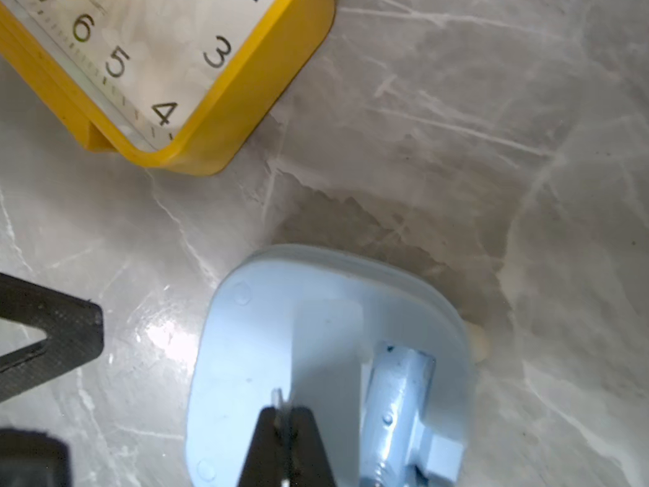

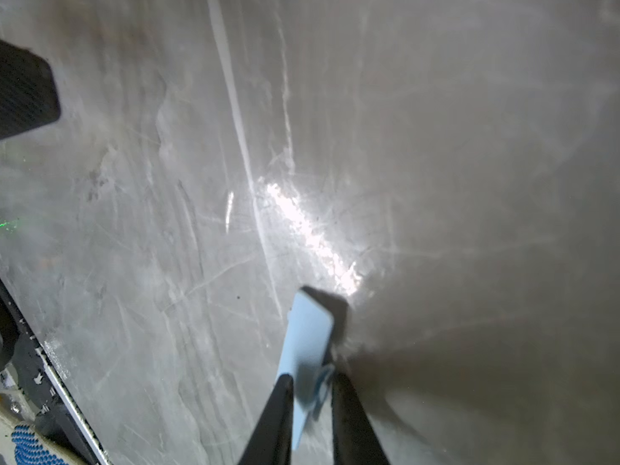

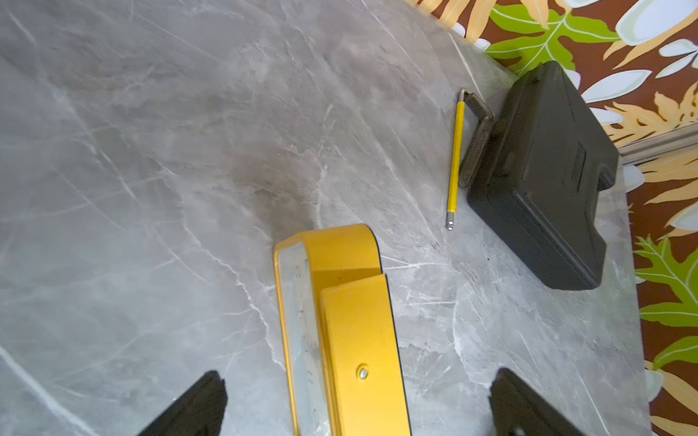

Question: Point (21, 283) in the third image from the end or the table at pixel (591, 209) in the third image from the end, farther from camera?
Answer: The table at pixel (591, 209) in the third image from the end

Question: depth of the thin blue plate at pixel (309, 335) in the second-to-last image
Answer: 9.8 centimeters

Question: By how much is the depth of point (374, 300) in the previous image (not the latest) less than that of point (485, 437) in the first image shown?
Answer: 8.5 centimeters

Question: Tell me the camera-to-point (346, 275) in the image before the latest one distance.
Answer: 8.8 centimeters

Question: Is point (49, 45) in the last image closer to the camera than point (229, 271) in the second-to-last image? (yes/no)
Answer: No

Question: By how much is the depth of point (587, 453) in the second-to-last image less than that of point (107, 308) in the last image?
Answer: 11.3 centimeters

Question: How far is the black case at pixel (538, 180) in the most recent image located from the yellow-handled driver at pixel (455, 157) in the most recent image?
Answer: 9.2 centimeters

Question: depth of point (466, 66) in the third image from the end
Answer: 15.9 centimeters

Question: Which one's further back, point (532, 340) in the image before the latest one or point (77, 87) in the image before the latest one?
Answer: Point (77, 87) in the image before the latest one

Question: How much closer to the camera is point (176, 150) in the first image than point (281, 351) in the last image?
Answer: 8.7 centimeters

